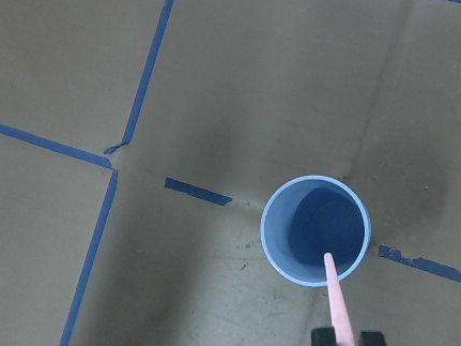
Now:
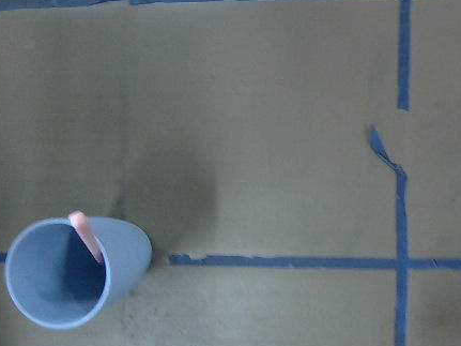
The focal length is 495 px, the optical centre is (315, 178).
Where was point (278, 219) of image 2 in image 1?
out of view
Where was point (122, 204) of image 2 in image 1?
[348, 181]
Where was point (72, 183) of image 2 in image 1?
[304, 149]
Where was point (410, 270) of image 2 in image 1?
out of view
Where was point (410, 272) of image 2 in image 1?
out of view
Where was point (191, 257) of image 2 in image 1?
[403, 255]
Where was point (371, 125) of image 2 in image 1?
out of view
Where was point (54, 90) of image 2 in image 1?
[312, 57]
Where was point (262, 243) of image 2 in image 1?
out of view
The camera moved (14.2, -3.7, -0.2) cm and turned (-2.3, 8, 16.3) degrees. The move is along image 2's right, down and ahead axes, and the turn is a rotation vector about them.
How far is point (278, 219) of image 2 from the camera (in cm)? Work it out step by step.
Match in image 1: out of view, so can't triangulate
Depth ≈ 44.3 cm
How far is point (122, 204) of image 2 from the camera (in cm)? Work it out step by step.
Match in image 1: (348, 181)
Lens distortion: small
With the camera's turn undone = (348, 181) rotated by (2.3, -8, -16.3) degrees = (276, 162)
Disparity in x = 276 - 122 = 154 px
Pixels from centre = 276 - 315 = -39 px
Depth = (focal length × move right - pixels from centre × move ahead) / disparity = (495 × 14.2 - (-39) × (-0.2)) / 154 = (7029 - 7.8) / 154 = 7021.2 / 154 = 45.6 cm
